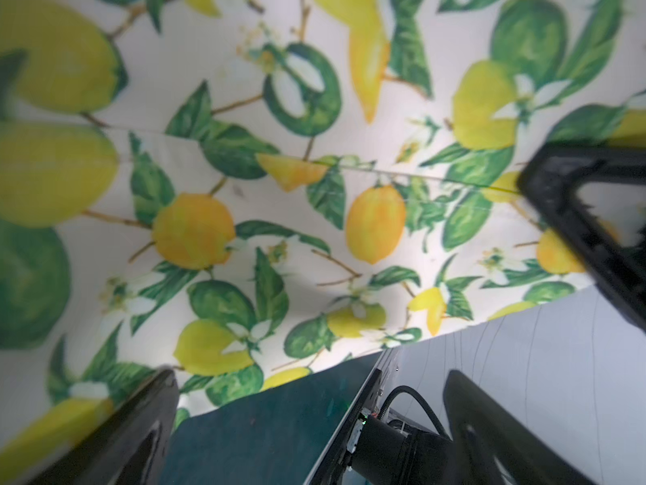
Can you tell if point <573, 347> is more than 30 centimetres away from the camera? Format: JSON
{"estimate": true}

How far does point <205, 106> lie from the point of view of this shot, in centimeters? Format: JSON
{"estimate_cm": 6.3}

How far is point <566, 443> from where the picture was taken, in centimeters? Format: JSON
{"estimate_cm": 53.8}

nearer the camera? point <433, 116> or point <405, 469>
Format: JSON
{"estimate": "point <433, 116>"}

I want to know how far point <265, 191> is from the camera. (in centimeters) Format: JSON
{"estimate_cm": 7.8}

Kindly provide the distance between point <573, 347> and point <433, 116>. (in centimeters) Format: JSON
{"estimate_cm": 60.1}

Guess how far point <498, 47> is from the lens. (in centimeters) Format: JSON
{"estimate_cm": 7.2}

